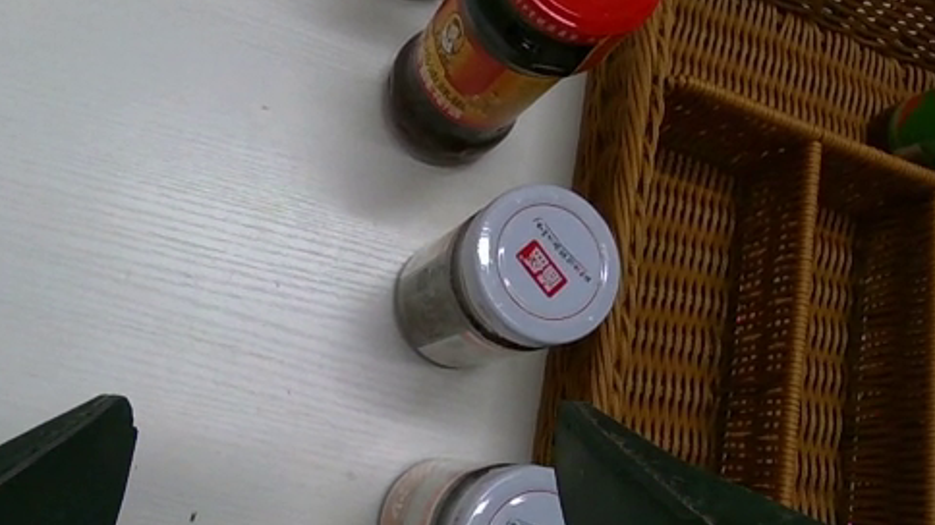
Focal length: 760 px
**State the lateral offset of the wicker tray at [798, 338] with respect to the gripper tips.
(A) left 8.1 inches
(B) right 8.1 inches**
(B)

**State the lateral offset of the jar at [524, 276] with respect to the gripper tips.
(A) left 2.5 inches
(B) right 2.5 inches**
(B)

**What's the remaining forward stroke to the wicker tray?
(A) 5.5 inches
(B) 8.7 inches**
(A)

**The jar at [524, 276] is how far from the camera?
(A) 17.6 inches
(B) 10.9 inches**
(B)

